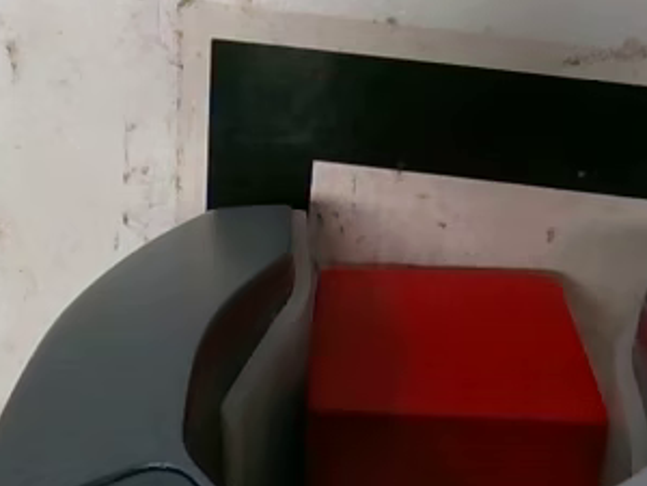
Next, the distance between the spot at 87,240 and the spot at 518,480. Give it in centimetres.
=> 8.8
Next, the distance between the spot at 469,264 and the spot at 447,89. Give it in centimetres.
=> 3.2
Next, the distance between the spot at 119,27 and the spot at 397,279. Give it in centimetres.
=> 6.1
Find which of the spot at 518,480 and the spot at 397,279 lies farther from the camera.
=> spot at 397,279
